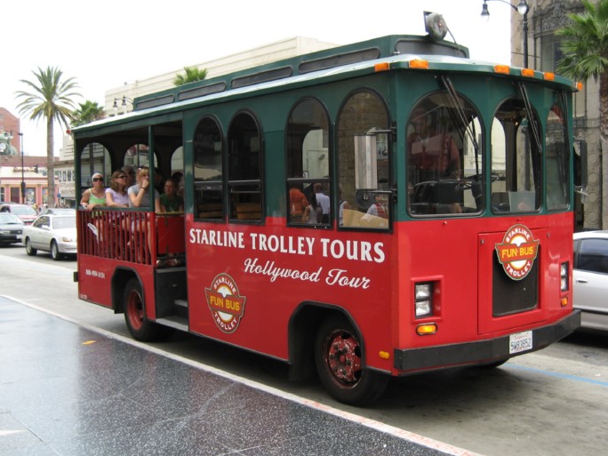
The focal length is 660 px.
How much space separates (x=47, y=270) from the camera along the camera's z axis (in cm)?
1856

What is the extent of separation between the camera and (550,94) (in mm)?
6190

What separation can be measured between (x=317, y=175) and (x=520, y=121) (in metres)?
1.91

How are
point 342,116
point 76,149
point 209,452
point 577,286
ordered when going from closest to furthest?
1. point 209,452
2. point 342,116
3. point 577,286
4. point 76,149

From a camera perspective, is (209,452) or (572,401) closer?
(209,452)

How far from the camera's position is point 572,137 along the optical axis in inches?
255

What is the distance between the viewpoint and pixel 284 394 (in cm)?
614

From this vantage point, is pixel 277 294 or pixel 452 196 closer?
pixel 452 196

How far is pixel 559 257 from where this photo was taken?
6.29 m

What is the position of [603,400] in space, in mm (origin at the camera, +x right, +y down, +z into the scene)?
(2753, 1587, 6046)

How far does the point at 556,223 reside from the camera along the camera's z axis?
20.4 feet

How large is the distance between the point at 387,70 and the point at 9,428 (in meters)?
4.11

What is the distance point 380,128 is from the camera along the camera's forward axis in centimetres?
535

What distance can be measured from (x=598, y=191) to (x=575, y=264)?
18295 millimetres

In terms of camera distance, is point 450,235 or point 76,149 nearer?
point 450,235

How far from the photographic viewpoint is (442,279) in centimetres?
529

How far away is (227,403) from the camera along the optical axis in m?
5.90

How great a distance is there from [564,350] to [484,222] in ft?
11.5

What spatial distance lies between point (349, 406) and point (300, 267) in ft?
4.38

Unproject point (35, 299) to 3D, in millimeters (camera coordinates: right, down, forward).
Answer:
(-5191, 1372, 12816)

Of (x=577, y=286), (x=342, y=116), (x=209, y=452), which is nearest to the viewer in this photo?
(x=209, y=452)

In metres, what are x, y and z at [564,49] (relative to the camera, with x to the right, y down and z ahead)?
(8.44, -5.78, 21.19)

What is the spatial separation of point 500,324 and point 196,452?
2.74 meters
